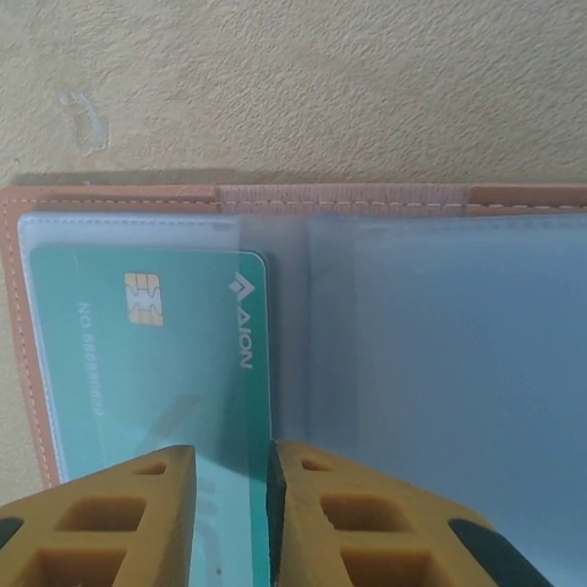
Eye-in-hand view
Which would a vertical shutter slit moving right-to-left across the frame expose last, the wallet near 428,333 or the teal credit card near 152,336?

The teal credit card

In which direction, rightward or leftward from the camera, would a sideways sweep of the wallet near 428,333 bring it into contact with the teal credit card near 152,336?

Leftward

